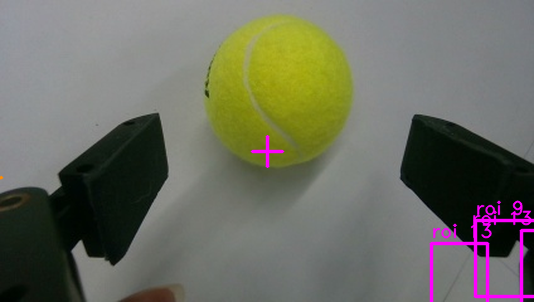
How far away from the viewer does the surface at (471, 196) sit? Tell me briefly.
The camera depth at the surface at (471, 196) is 70 mm.
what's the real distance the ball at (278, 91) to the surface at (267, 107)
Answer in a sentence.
Measured point to point, the ball at (278, 91) and the surface at (267, 107) are 7 mm apart.
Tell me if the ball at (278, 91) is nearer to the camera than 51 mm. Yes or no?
No
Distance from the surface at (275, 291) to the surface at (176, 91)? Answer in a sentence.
As the crow flies, the surface at (176, 91) to the surface at (275, 291) is 119 mm.
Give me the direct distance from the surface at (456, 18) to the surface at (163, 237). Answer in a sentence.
distance from the surface at (456, 18) to the surface at (163, 237) is roughly 263 mm
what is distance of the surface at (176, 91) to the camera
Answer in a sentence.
By my estimate, the surface at (176, 91) is 158 mm from the camera.
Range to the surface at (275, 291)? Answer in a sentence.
In camera coordinates, the surface at (275, 291) has a depth of 128 mm.
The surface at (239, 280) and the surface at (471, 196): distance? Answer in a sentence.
The surface at (239, 280) and the surface at (471, 196) are 100 mm apart.
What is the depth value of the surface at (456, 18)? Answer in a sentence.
Looking through the camera, the surface at (456, 18) is about 216 mm away.
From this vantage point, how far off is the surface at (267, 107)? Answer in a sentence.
By my estimate, the surface at (267, 107) is 101 mm from the camera.
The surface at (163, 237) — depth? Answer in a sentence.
The camera is separated from the surface at (163, 237) by 129 mm.
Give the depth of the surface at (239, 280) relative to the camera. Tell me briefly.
The surface at (239, 280) sits 127 mm from the camera.
